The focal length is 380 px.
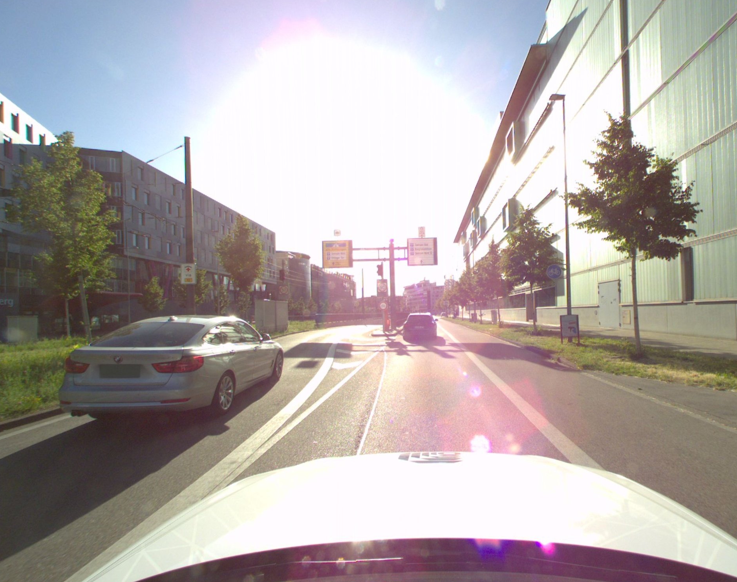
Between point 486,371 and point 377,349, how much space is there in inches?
266

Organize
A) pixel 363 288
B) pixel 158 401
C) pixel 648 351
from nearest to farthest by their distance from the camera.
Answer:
pixel 158 401, pixel 648 351, pixel 363 288

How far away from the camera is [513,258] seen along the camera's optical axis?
1863 centimetres

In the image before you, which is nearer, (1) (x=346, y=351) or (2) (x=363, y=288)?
(1) (x=346, y=351)

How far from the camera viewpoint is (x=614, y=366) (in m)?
8.72

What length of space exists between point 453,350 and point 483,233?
182 ft

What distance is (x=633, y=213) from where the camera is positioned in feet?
33.2

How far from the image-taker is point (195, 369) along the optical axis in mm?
5284

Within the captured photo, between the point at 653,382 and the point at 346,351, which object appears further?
the point at 346,351

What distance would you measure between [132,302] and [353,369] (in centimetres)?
6775

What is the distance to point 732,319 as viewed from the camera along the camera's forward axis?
38.1ft

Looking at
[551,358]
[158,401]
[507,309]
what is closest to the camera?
[158,401]

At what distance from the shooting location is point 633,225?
28.2 feet

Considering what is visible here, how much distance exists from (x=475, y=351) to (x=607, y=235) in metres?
6.19

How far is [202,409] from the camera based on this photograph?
5.51 m

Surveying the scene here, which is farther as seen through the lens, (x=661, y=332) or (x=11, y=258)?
(x=11, y=258)

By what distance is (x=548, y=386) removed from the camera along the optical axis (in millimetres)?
7153

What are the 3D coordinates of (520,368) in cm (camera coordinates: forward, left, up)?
(961, -407, -203)

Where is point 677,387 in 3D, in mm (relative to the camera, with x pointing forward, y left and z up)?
(6379, -5860, -1797)

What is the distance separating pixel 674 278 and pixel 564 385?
12.2 metres

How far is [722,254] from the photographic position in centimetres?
1216

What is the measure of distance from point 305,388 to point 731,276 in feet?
48.8

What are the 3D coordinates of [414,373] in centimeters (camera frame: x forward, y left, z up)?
(916, -116, -199)
